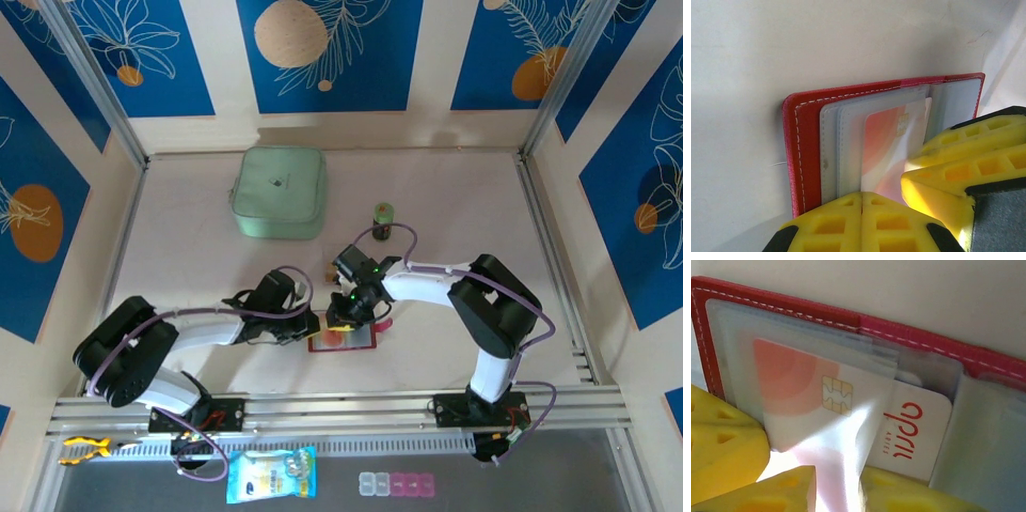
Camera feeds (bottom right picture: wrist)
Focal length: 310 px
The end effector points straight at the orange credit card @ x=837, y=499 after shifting 0.1 cm right and 1.3 cm down.
